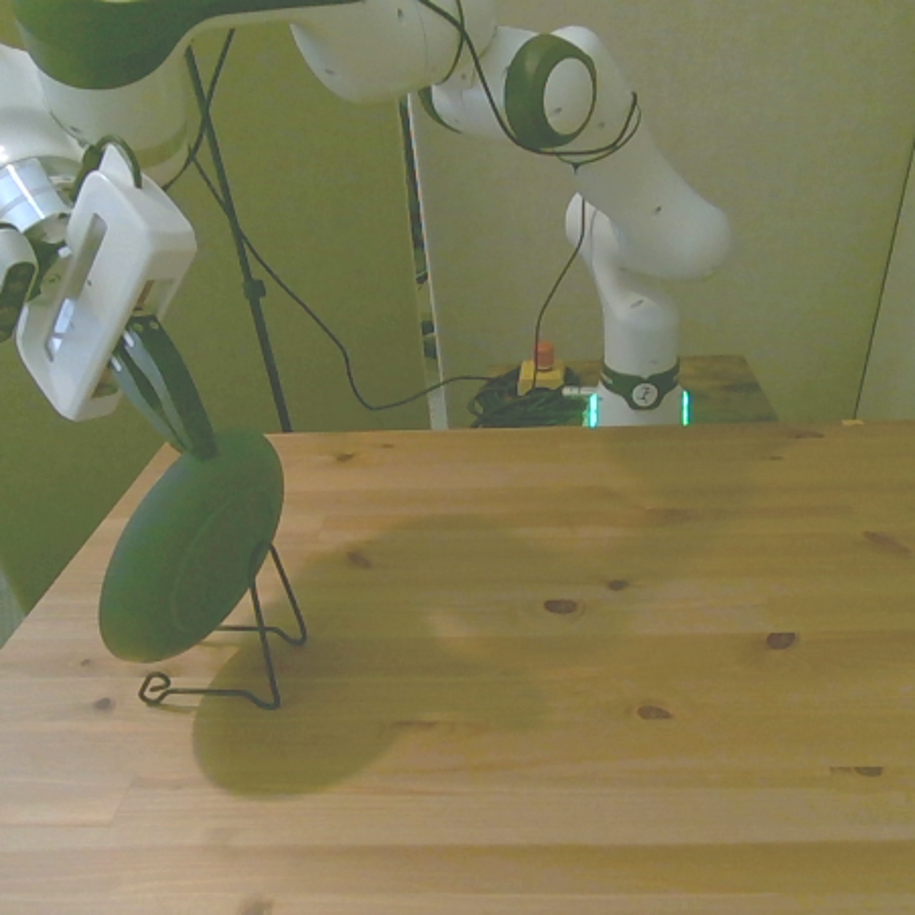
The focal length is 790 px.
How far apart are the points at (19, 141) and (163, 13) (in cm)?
12.9
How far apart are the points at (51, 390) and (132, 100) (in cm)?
21.5
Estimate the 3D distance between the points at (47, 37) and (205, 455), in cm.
27.1
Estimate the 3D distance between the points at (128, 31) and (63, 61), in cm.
4.6
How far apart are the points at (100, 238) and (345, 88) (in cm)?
29.6
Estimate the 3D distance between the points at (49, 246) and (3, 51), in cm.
16.1
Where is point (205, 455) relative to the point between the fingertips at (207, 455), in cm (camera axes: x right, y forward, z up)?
-0.1, -0.2, 0.0
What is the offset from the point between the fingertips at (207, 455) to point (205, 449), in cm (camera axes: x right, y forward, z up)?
0.2, -0.8, 0.4
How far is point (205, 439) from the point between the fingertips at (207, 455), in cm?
1.2
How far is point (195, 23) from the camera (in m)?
0.533
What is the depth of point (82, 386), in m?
0.565
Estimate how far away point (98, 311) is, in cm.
52.4
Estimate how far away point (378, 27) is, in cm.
65.4
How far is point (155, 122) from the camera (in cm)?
56.4
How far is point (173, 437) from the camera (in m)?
0.536
